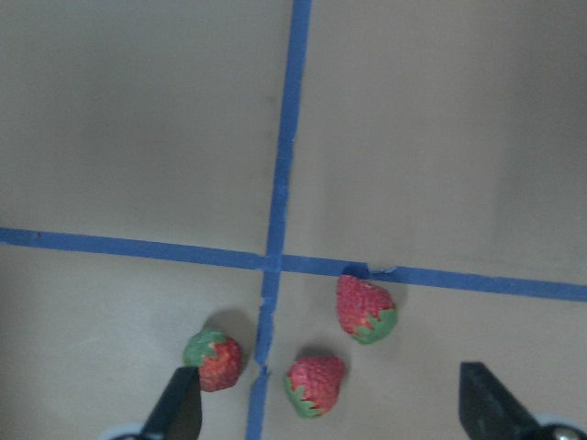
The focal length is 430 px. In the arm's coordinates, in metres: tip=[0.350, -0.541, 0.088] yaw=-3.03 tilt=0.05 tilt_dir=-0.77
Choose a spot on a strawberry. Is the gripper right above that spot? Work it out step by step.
Strawberry: at (365, 307)
Spot straight below the gripper: (321, 310)
Offset right in the image ≈ 0.022 m
Offset up in the image ≈ 0.010 m
Image right, in the arm's axes = (cos(yaw), sin(yaw)) = (cos(-3.03), sin(-3.03)) = (-0.994, -0.111)
Image up, in the arm's axes = (-sin(yaw), cos(yaw)) = (0.111, -0.994)
Move = offset right × image right + offset up × image up = 0.022 × (-0.994, -0.111) + 0.010 × (0.111, -0.994) = (-0.021, -0.012) m
Target = tip + move = (0.350, -0.541) + (-0.021, -0.012) = (0.329, -0.553) m
Distance to move = √((-0.021)² + (-0.012)²) = 0.024 m
Lined up (within 0.02 m)? 0.024 ≥ 0.02, so no
